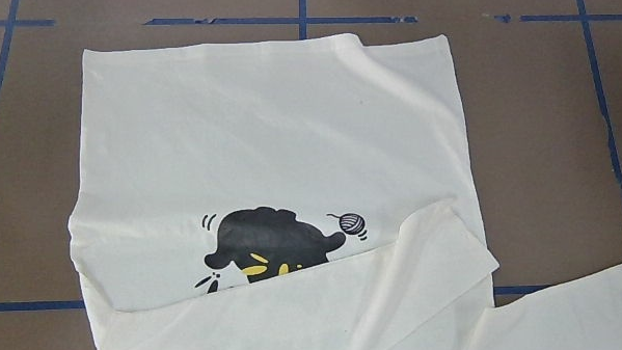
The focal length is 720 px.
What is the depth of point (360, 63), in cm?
96.1
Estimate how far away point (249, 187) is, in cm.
88.6
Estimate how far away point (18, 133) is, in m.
0.91
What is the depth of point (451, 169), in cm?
91.1
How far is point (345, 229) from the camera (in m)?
0.86
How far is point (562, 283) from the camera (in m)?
0.85
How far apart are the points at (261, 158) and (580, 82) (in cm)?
44.4
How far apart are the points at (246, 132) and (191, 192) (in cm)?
10.6
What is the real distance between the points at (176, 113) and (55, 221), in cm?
19.9
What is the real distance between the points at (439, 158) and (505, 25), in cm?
24.1
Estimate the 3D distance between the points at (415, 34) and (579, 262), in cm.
38.4
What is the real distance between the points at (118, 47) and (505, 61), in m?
0.53
